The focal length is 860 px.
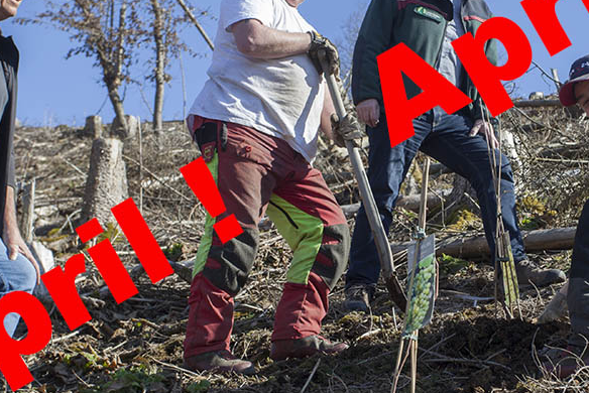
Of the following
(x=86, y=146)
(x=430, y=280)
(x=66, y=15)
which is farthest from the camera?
(x=66, y=15)

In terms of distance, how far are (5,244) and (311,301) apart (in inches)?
50.1

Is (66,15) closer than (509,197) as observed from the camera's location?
No

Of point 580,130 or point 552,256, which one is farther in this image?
point 580,130

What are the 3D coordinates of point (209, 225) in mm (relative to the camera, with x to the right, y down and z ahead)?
(-347, 118, 3575)

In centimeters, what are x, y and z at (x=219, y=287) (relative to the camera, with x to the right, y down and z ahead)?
(-30, 37, 356)

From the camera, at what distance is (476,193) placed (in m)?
4.52

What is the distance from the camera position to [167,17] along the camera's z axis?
12.8 meters

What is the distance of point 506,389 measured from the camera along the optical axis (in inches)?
117

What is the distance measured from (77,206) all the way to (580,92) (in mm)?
5727

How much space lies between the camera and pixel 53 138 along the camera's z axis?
470 inches

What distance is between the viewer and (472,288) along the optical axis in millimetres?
4601

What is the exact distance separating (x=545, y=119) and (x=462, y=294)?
12.3ft

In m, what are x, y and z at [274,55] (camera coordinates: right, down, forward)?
(-0.08, -0.60, 3.71)

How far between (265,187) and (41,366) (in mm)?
1514

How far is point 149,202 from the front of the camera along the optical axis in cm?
802

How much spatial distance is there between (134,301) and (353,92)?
184cm

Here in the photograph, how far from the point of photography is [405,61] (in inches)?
173

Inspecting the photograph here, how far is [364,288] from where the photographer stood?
14.1 feet

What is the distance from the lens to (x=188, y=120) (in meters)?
3.85

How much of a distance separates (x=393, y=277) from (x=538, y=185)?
249 centimetres

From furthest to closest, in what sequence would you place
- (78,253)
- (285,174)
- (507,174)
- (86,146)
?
(86,146) → (78,253) → (507,174) → (285,174)

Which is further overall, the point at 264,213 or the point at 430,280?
the point at 264,213
